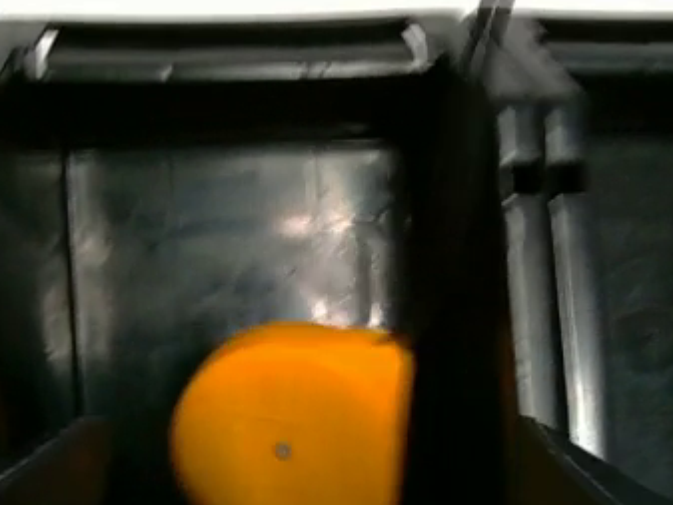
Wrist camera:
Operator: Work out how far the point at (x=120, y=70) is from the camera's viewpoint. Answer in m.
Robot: 0.187 m.
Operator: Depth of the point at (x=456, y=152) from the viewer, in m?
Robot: 0.195 m.
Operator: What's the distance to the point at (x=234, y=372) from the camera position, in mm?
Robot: 198 mm.
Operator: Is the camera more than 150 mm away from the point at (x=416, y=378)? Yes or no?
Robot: Yes.
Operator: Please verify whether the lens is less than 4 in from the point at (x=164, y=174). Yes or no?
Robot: No.
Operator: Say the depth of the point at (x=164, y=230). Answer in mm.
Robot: 225 mm.
